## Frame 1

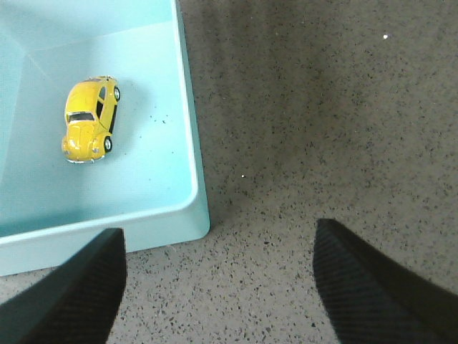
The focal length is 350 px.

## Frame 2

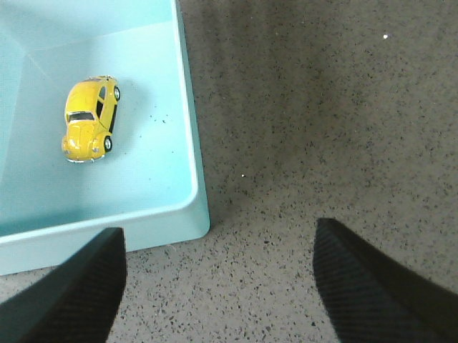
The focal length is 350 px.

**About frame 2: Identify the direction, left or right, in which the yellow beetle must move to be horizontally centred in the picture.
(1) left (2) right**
2

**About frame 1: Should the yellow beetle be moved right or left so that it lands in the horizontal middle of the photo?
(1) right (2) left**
1

